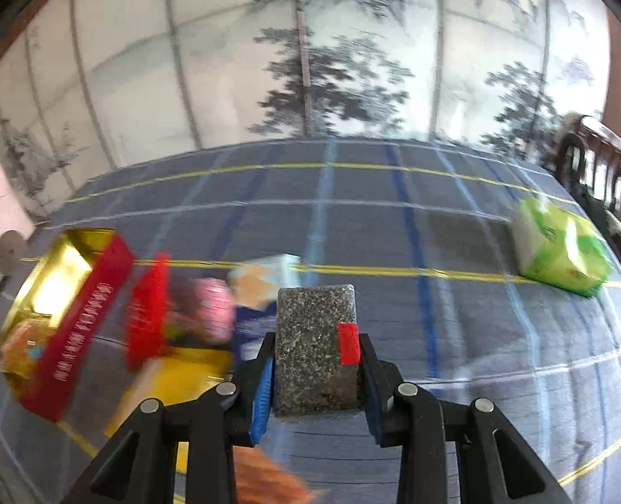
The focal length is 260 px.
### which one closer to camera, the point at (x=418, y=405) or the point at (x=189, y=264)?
the point at (x=418, y=405)

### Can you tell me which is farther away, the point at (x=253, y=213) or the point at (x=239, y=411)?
the point at (x=253, y=213)

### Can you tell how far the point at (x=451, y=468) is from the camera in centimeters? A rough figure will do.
approximately 11 centimetres

